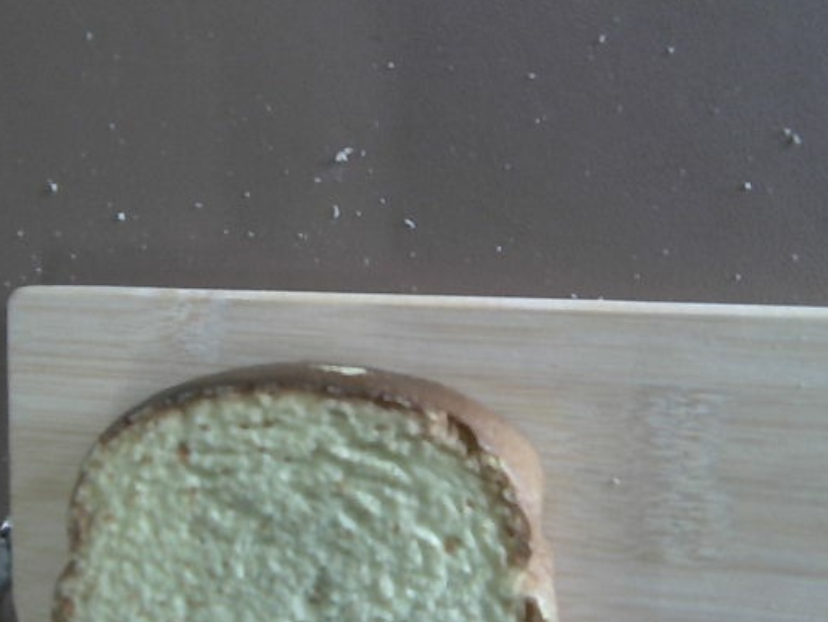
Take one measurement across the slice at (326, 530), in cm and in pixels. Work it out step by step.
Actual size: about 10.2 cm
Endpoints: (70, 530), (540, 530)
Apparent size = 540 - 70 = 470 px
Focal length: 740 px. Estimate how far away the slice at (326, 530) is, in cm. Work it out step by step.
Distance from the camera = focal length * actual size / apparent size = 740 * 10.2 / 470 = 16.1 cm
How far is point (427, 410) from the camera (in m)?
0.15
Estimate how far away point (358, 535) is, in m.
0.15
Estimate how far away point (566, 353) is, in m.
0.16
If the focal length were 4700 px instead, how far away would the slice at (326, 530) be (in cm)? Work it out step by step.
Distance from the camera = focal length * actual size / apparent size = 4700 * 10.2 / 470 = 102.0 cm
